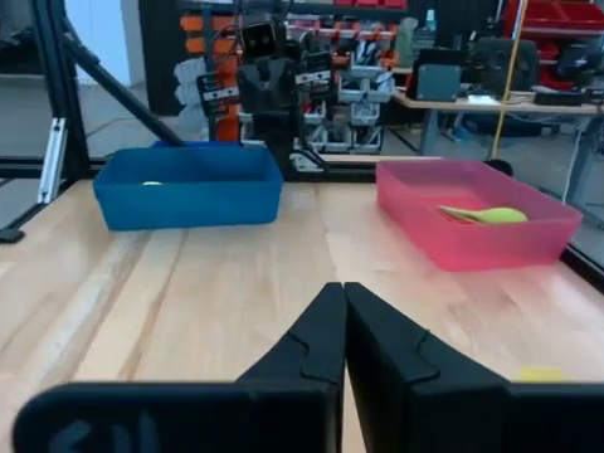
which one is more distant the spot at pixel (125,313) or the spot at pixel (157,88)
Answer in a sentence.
That's the spot at pixel (157,88).
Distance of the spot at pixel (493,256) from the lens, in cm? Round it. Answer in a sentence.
It's 49cm away.
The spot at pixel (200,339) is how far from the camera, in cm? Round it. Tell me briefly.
37cm or so.
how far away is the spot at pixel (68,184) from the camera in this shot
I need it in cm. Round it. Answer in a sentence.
Its depth is about 72cm.
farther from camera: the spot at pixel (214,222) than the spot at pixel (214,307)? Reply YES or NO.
YES
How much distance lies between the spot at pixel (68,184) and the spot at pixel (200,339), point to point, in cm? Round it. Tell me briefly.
~50cm
